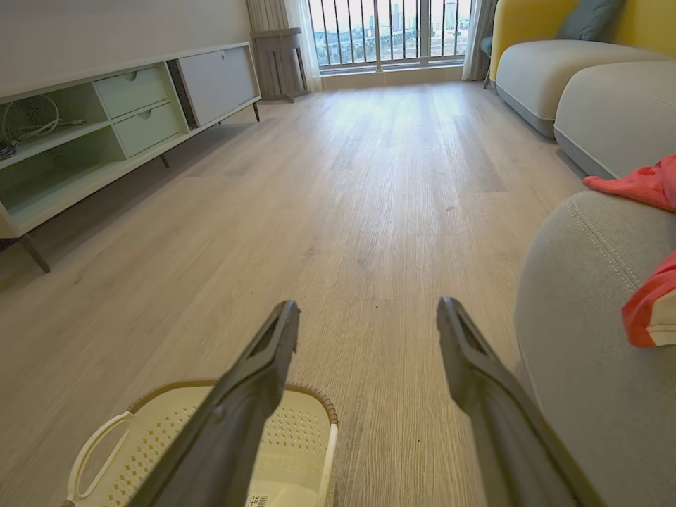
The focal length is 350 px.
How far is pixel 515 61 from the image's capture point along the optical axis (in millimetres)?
2063

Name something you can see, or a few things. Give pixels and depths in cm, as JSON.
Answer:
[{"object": "basket", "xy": [308, 430], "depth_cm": 49.4}, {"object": "seat", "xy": [619, 366], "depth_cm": 28.4}, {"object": "pale low cabinet", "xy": [48, 140], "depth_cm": 121.9}]

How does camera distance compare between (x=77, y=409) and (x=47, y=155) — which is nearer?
(x=77, y=409)

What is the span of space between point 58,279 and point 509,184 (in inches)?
62.48

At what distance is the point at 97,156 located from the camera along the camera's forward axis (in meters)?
1.506

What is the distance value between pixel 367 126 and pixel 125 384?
1987 mm

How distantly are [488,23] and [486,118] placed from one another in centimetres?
175.6

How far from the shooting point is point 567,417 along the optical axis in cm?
35.7

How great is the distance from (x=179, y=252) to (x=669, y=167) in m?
1.219

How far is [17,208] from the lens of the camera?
117.9 centimetres

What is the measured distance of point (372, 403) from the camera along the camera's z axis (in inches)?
24.53

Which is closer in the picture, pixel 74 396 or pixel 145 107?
pixel 74 396

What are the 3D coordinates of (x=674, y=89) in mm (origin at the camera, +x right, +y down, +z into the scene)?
(880, -431, 825)

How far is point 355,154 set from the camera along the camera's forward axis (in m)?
1.825

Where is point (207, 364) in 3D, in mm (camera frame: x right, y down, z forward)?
(-276, 237, 763)

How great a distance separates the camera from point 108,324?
931 millimetres

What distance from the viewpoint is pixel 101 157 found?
1.502m

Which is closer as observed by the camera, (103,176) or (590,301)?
(590,301)
